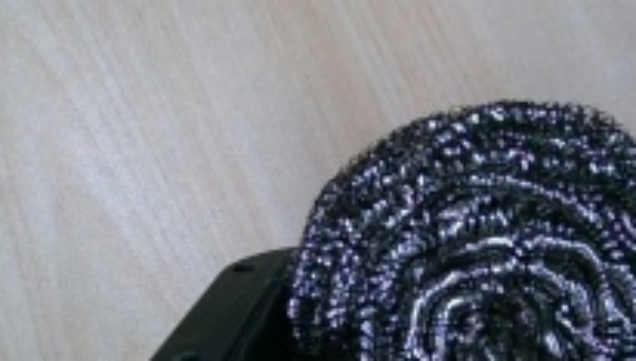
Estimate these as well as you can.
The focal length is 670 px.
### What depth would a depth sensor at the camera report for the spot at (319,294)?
7.5 cm or so.

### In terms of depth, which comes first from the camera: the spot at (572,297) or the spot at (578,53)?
The spot at (572,297) is the nearer one.

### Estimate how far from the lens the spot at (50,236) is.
Somewhere near 15.4 cm.

